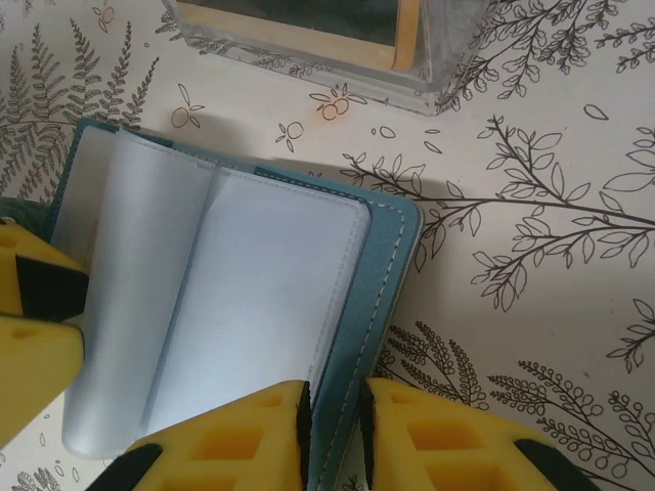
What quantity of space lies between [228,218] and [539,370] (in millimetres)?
88

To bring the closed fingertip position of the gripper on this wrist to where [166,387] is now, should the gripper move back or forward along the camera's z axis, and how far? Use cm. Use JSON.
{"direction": "forward", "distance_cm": 2.7}

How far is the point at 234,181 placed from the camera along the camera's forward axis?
4.46 inches

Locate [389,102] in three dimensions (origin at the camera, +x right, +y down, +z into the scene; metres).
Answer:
(0.017, -0.040, 0.113)

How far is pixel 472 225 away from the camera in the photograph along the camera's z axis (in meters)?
0.101

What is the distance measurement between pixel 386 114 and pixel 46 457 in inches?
7.42

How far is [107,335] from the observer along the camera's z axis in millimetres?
116

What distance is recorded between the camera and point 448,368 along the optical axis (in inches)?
3.91

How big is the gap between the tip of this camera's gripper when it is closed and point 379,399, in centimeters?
1.8

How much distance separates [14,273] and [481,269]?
0.138 m

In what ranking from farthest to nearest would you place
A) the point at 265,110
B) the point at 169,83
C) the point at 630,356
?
the point at 169,83
the point at 265,110
the point at 630,356

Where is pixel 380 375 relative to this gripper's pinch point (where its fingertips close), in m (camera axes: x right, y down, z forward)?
(0.012, -0.001, 0.013)

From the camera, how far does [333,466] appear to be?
3.82 inches

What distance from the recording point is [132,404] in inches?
4.82

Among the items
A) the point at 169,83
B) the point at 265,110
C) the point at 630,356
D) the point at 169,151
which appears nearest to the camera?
the point at 630,356

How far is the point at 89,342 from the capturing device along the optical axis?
117mm

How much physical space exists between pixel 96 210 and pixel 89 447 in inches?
3.08

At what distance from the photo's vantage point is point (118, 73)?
168 mm

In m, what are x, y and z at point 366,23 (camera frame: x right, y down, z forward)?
(0.009, -0.056, 0.100)

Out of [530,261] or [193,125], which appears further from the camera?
[193,125]

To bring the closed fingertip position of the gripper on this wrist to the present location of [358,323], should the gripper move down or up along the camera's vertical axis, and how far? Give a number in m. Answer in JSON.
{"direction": "up", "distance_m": 0.017}

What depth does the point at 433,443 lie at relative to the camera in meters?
0.072

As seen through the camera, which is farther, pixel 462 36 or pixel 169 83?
pixel 169 83

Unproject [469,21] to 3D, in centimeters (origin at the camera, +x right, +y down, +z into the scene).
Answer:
(3.5, -5.6, 9.9)

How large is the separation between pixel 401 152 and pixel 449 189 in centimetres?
1.7

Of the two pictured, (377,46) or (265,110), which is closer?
(377,46)

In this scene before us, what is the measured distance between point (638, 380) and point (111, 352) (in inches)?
5.25
